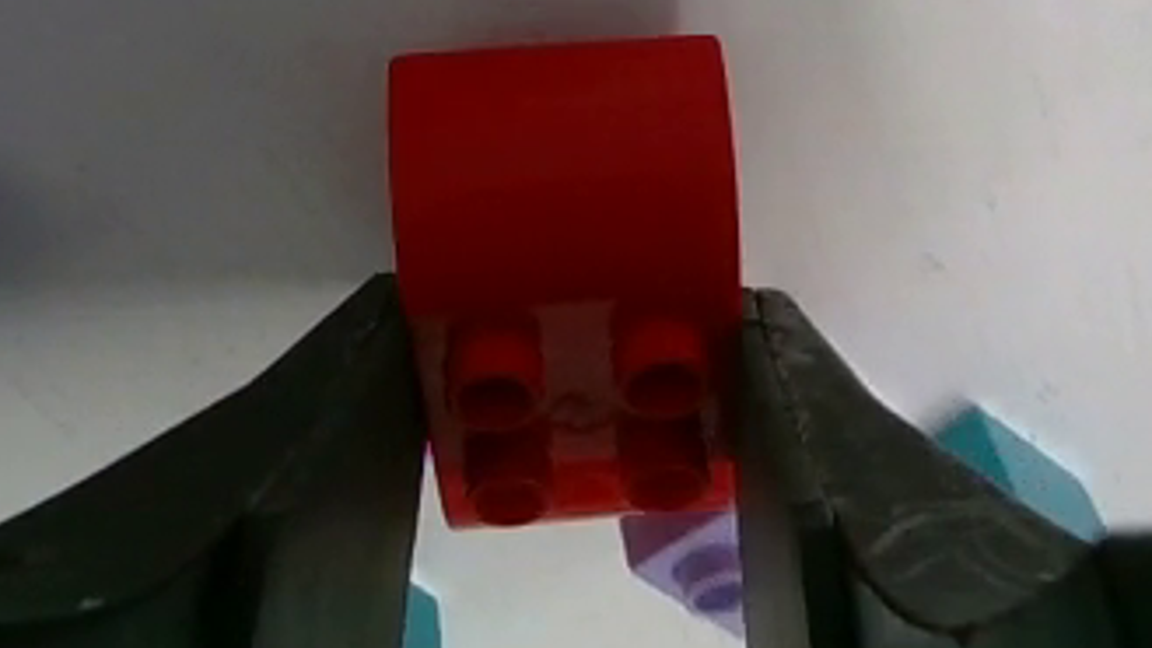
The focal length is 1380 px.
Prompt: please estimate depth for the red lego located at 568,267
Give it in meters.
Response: 0.128m

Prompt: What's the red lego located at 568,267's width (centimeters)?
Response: 3.2cm

